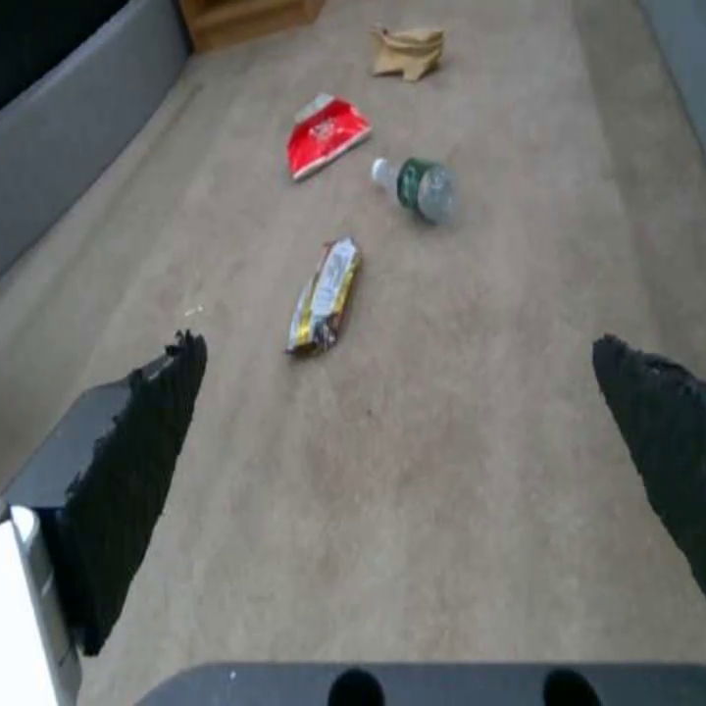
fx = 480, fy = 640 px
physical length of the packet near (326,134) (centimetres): 15
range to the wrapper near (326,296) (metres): 0.63
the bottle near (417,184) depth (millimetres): 672
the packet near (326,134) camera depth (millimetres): 897
